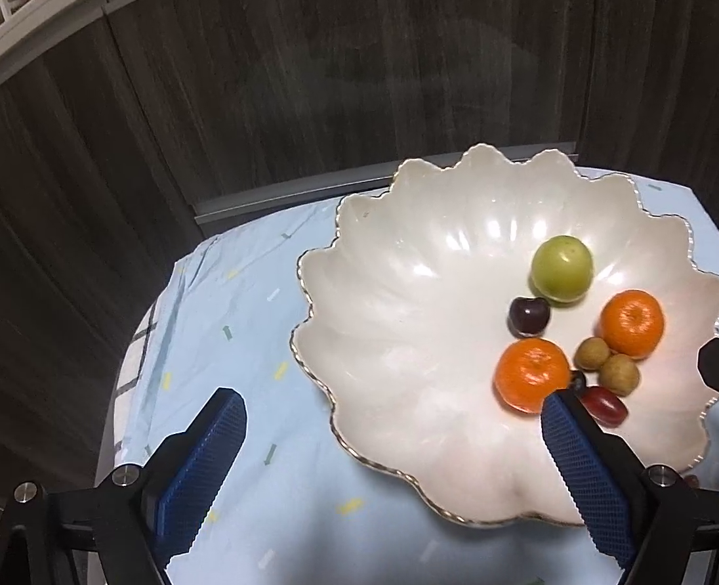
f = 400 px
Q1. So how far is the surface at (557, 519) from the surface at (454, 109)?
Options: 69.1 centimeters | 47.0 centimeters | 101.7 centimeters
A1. 47.0 centimeters

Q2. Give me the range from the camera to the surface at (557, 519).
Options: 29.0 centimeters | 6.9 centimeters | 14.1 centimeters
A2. 14.1 centimeters

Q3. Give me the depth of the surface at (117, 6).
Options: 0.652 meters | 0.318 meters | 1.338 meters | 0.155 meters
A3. 0.318 meters

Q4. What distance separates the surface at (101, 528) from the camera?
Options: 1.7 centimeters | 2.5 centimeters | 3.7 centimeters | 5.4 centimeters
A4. 5.4 centimeters

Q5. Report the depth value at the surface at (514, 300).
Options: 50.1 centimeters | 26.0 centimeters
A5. 26.0 centimeters

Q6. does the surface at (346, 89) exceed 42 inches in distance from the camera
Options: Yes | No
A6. No

